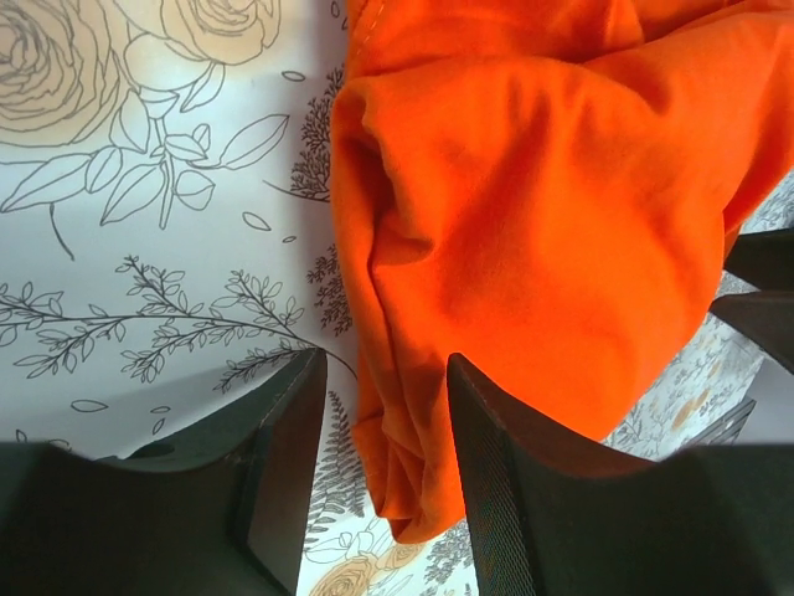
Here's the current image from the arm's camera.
- fingertips to the orange cloth located at (x=550, y=164) under 4.4 cm?
= No.
